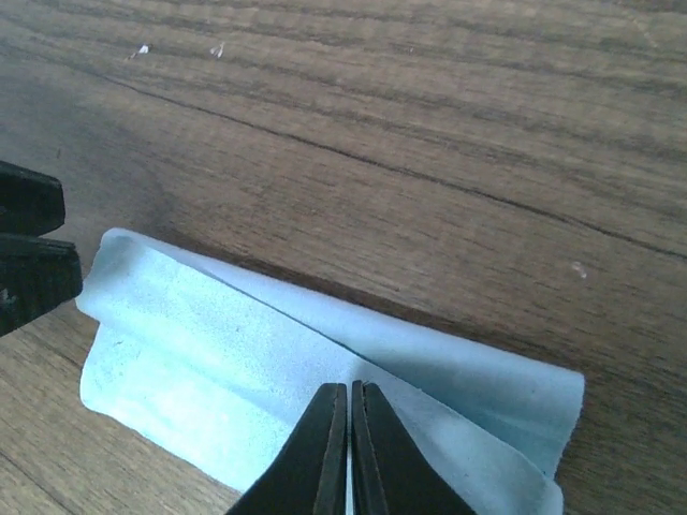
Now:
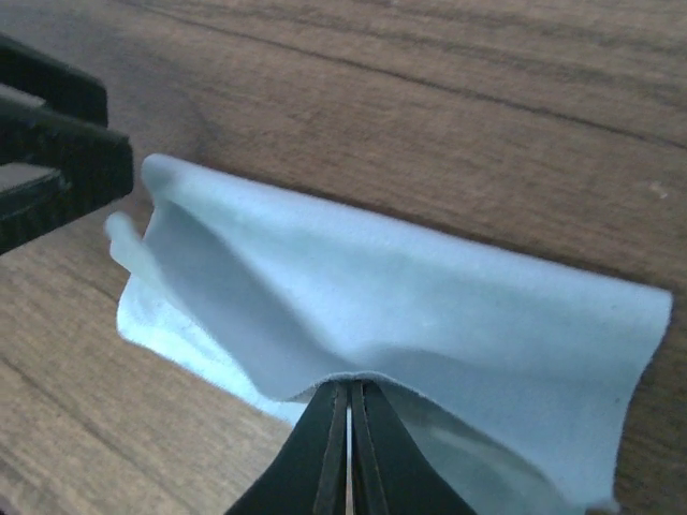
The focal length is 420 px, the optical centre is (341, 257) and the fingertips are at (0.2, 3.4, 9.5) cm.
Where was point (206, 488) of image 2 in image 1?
out of view
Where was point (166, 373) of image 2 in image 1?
[128, 442]
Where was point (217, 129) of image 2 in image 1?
[174, 200]
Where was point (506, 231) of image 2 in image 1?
[442, 307]
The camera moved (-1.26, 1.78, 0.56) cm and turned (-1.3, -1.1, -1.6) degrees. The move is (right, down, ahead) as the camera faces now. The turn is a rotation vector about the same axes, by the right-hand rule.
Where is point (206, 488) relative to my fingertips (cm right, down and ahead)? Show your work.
In image 1: out of view, so can't triangulate
Depth by eye ~ 11.7 cm
Right of the camera = (x - centre x) * depth / focal length = (206 - 341) * 11.7 / 420 = -3.8 cm
Down from the camera = (y - centre y) * depth / focal length = (488 - 257) * 11.7 / 420 = 6.4 cm
From the fingertips = (right, down, depth) - fingertips = (-3.8, 6.4, 11.7) - (0.2, 3.4, 9.5) = (-4.0, 3.0, 2.2) cm
Between the fingers? no
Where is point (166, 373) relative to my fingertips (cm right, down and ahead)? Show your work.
In image 1: (128, 442)
Lens distortion: small
Without the rotation = (128, 442) rotated by (1.3, 1.1, 1.6) degrees = (135, 423)
Disparity in y = 423 - 373 = 50 px
Pixels from centre = 423 - 257 = 166 px
Depth = (focal length * move down - pixels from centre * move ahead) / disparity = (420 * 1.78 - 166 * 0.56) / 50 = (747.6 - 92.96) / 50 = 654.64 / 50 = 13.1 cm
Right of the camera = (x - centre x) * depth / focal length = (166 - 341) * 13.1 / 420 = -5.5 cm
Down from the camera = (y - centre y) * depth / focal length = (373 - 257) * 13.1 / 420 = 3.6 cm
From the fingertips = (right, down, depth) - fingertips = (-5.5, 3.6, 13.1) - (0.2, 3.4, 9.5) = (-5.7, 0.2, 3.6) cm
Between the fingers? no
